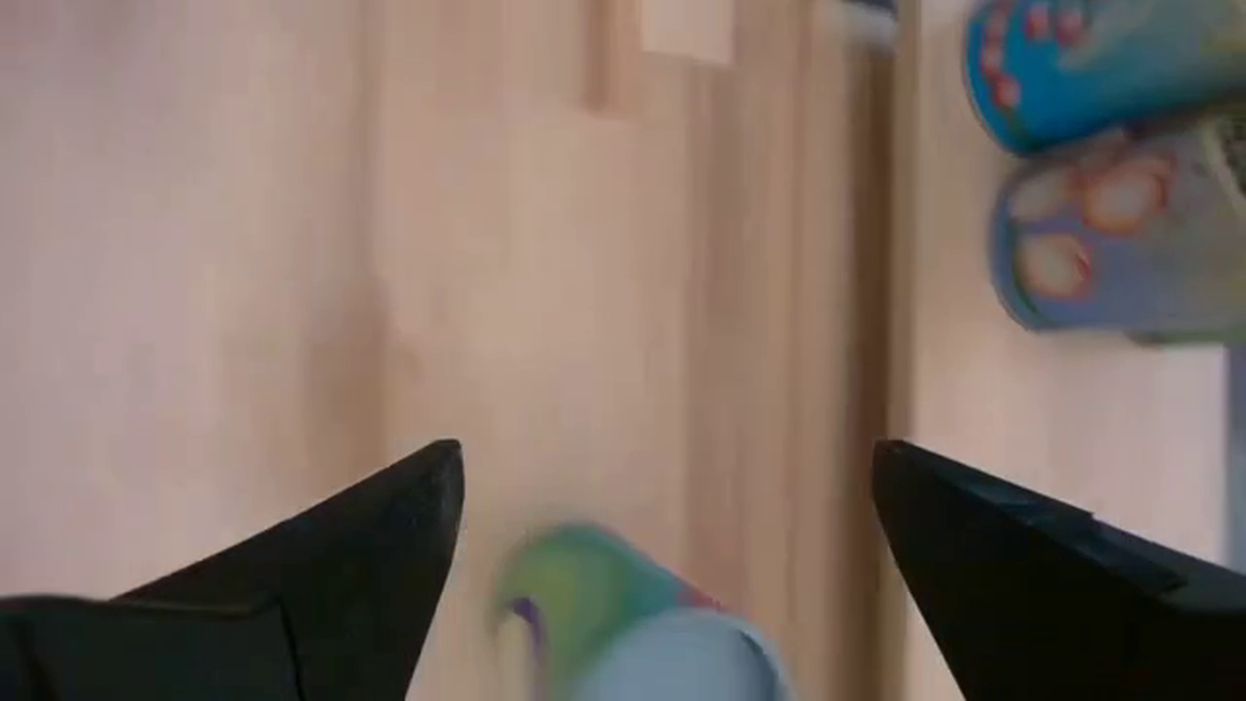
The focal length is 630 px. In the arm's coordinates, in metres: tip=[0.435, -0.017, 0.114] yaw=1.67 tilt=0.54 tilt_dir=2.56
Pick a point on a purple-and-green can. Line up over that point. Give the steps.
Purple-and-green can: at (1118, 222)
Spot straight below the gripper: (525, 422)
Error right in the image ≈ 0.168 m
Error up in the image ≈ 0.065 m
Image right, in the arm's axes = (cos(yaw), sin(yaw)) = (cos(1.67), sin(1.67)) = (-0.099, 0.995)
Image up, in the arm's axes = (-sin(yaw), cos(yaw)) = (-0.995, -0.099)
Move = error right * image right + error up * image up = 0.168 * (-0.099, 0.995) + 0.065 * (-0.995, -0.099) = (-0.081, 0.161) m
Target = tip + move = (0.435, -0.017) + (-0.081, 0.161) = (0.354, 0.144) m
Distance to move = sqrt((-0.081)^2 + 0.161^2) = 0.180 m
Lined up already (within 0.02 m)? 0.180 >= 0.02, so no
